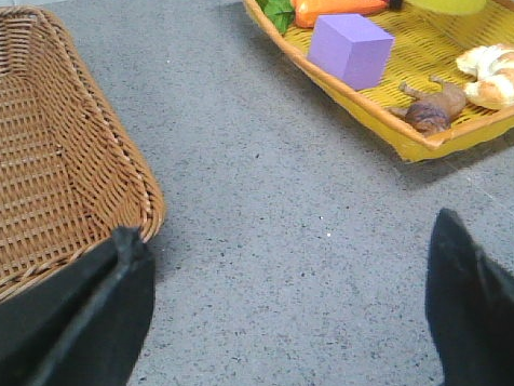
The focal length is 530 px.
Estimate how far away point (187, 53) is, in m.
0.62
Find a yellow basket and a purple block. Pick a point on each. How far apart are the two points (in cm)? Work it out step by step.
Yellow basket: at (430, 39), depth ≈ 68.1 cm
Purple block: at (351, 48), depth ≈ 51.9 cm
Gap across the image ≈ 12.3 cm
Depth gap = 68.1 - 51.9 = 16.2 cm
Distance = √(gap across the image² + depth gap²) = √(12.3² + 16.2²) = 20.3 cm
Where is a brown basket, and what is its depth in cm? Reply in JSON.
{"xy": [54, 174], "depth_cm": 42.9}
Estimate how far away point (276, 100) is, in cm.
55.8
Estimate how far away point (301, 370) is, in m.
0.33
